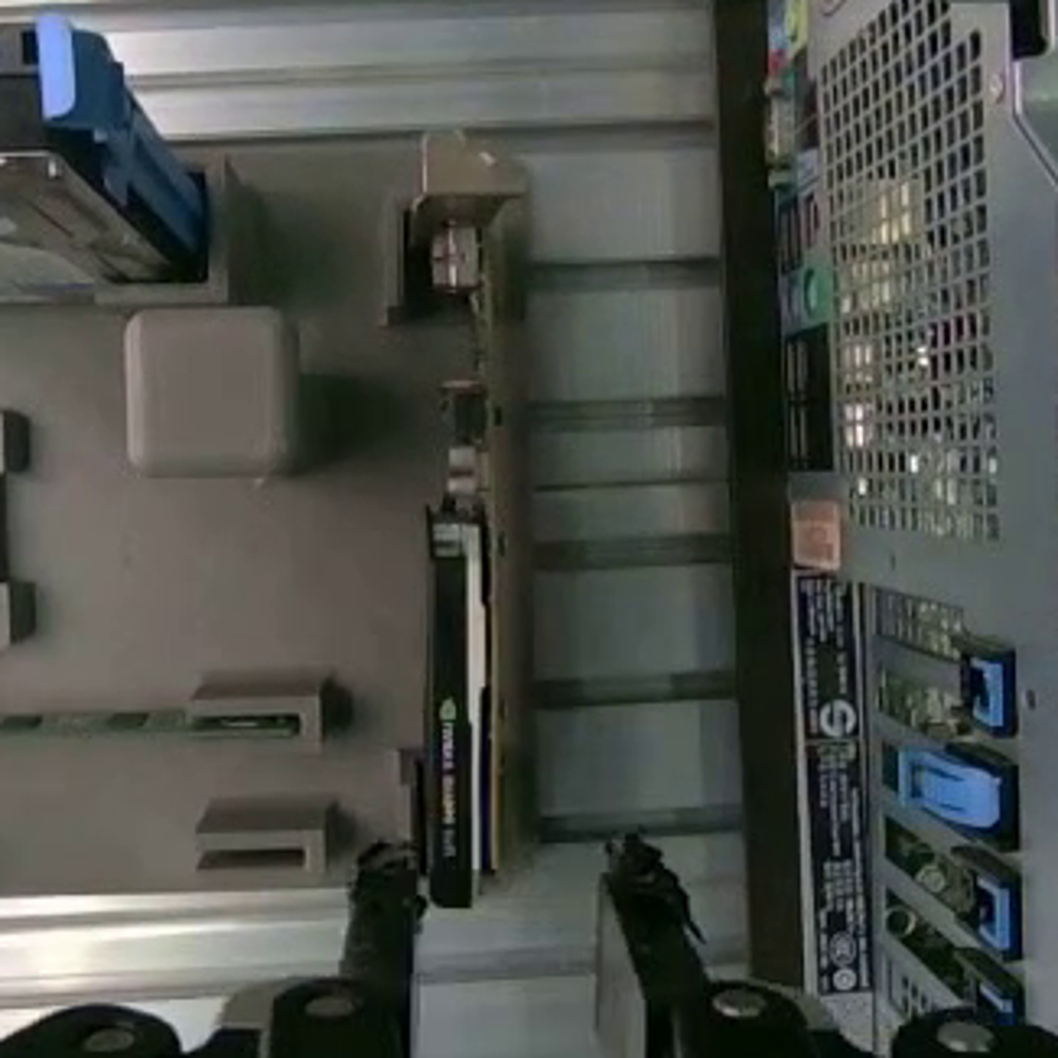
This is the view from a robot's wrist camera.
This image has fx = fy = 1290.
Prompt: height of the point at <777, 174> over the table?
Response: 2.8 centimeters

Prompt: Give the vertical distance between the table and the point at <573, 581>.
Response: 0.0 centimeters

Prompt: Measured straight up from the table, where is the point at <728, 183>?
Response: 1.7 centimeters

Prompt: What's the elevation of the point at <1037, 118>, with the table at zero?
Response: 15.5 centimeters

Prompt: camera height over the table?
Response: 36.9 centimeters

